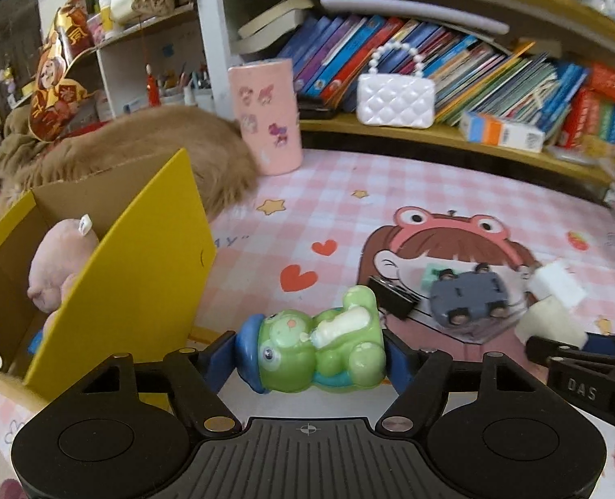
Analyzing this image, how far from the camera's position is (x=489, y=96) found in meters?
0.401

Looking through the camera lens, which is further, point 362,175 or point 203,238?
point 362,175

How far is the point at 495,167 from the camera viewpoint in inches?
17.28

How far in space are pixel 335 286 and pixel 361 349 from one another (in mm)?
146

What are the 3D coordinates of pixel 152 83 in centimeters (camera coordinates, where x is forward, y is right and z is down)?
(46.2, -29.5, -32.2)

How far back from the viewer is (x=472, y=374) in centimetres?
8.1

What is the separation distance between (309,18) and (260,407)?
22.41 inches

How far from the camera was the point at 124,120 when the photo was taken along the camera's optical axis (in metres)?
0.358

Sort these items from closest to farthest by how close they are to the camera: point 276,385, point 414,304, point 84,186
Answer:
point 276,385 < point 414,304 < point 84,186

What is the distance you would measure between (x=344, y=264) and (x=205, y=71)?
0.670m

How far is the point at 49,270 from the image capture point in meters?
0.215

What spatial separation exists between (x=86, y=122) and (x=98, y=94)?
12.6 cm

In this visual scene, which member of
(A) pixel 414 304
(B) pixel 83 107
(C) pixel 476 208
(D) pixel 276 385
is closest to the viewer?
(D) pixel 276 385

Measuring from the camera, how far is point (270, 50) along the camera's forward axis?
47.9cm

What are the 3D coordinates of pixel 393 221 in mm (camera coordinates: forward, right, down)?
(323, 94, -31)

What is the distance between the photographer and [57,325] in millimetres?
95

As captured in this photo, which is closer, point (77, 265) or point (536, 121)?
point (77, 265)

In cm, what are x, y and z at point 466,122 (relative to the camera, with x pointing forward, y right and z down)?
(40.9, 25.3, -20.7)

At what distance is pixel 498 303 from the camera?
0.571 ft

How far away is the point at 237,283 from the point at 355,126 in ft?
1.082

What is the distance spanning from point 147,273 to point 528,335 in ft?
0.909

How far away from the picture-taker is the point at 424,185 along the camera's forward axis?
381 millimetres

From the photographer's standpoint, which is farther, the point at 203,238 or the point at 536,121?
the point at 536,121
